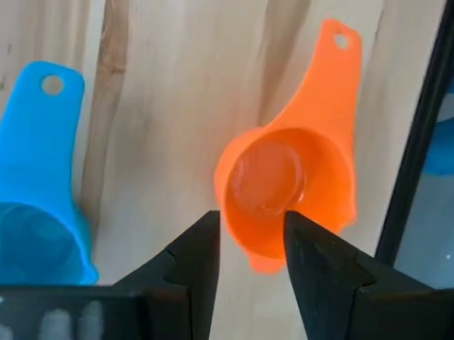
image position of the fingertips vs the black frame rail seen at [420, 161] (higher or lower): lower
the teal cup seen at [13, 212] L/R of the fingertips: left
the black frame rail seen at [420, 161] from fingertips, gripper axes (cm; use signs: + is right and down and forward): (15.2, 2.4, 14.9)
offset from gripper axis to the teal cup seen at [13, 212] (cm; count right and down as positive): (-13.6, 2.7)
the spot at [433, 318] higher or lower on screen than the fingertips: lower
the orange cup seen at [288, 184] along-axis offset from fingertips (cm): 10.0
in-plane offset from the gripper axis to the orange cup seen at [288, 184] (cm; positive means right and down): (3.1, 2.5)
